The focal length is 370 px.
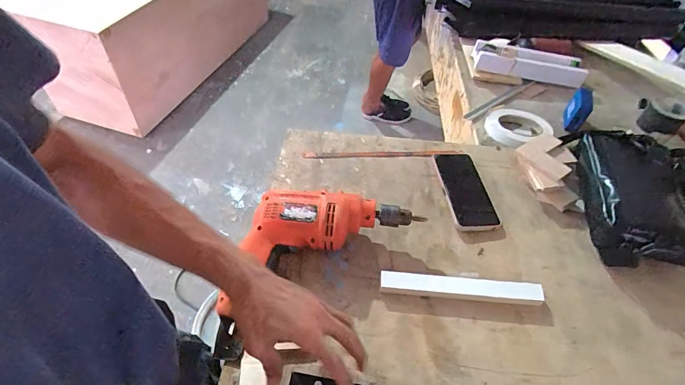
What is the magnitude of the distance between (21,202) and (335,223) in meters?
0.354

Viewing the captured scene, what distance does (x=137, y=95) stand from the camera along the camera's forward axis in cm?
170.4

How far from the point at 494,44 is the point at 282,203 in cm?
70.8

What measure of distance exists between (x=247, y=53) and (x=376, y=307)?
223.2cm

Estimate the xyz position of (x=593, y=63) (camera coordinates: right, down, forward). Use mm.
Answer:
(658, -339, 980)

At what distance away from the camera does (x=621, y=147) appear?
0.621 metres

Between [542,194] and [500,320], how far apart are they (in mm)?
245

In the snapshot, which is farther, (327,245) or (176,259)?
(327,245)

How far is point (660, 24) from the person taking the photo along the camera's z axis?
40.70 inches

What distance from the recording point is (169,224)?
38.8cm

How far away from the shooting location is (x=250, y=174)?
1.739 meters

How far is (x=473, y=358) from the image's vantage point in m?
0.480

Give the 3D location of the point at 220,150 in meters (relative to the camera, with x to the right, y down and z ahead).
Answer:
(-0.606, -0.210, 1.857)

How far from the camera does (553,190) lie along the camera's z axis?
0.627 m

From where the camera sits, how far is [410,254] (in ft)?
1.880

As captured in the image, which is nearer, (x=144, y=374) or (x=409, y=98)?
(x=144, y=374)

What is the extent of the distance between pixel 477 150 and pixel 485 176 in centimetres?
6.0

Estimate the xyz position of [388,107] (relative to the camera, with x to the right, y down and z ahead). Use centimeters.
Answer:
(24.1, -44.7, 196.0)

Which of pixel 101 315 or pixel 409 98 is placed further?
pixel 409 98

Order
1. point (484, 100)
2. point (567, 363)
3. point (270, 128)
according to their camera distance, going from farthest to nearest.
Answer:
point (270, 128)
point (484, 100)
point (567, 363)

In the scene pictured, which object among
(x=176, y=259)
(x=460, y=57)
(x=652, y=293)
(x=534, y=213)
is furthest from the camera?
(x=460, y=57)

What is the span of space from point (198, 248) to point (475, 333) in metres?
0.369

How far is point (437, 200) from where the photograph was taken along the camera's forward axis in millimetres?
639
